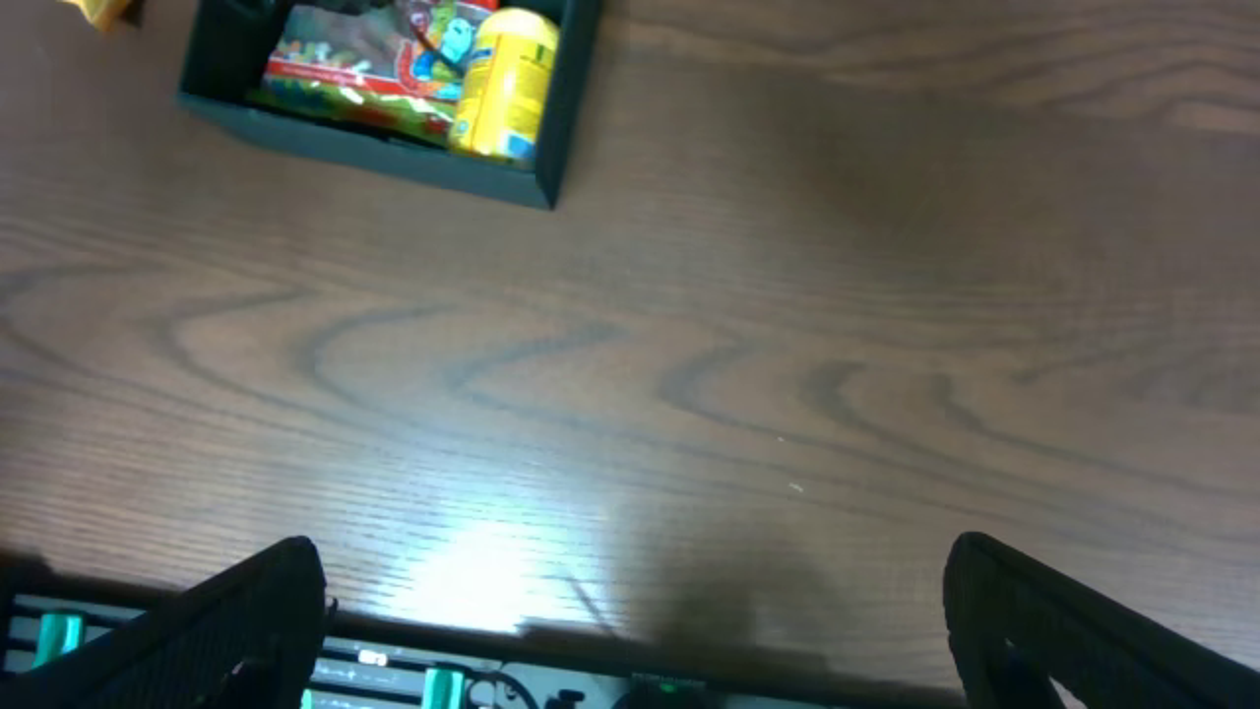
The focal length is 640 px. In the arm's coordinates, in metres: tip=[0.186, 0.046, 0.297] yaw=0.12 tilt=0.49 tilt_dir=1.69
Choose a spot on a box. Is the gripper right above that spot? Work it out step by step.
Box: at (329, 144)
Where the gripper would land: (625, 436)
Offset right in the image ≈ -0.178 m
Offset up in the image ≈ 0.174 m
Image right, in the arm's axes = (cos(yaw), sin(yaw)) = (cos(0.12), sin(0.12)) = (0.993, 0.120)
Image up, in the arm's axes = (-sin(yaw), cos(yaw)) = (-0.120, 0.993)
Move = offset right × image right + offset up × image up = -0.178 × (0.993, 0.120) + 0.174 × (-0.120, 0.993) = (-0.198, 0.151) m
Goal = tip + move = (0.186, 0.046) + (-0.198, 0.151) = (-0.012, 0.197) m
Distance to move = √((-0.198)² + 0.151²) = 0.249 m
Lined up (within 0.02 m)? 0.249 ≥ 0.02, so no
